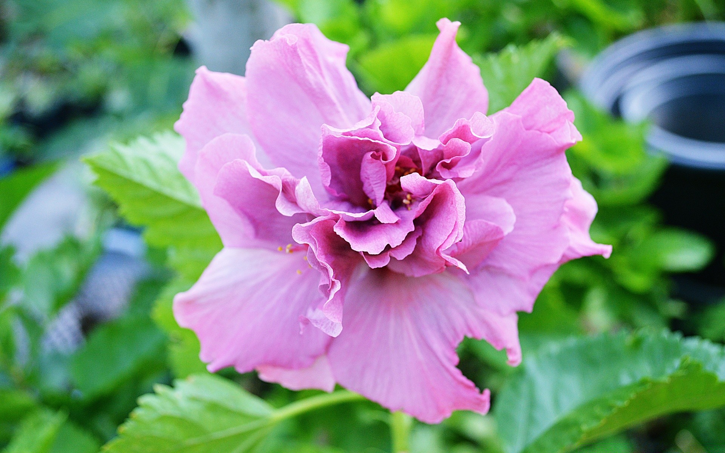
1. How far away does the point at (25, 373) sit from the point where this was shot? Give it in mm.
313
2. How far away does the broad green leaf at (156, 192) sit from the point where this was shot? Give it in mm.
219
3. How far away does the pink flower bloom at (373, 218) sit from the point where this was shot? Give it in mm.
176
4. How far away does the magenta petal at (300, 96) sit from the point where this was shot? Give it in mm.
182
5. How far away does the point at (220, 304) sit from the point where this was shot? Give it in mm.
185
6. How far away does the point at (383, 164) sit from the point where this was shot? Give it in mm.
172
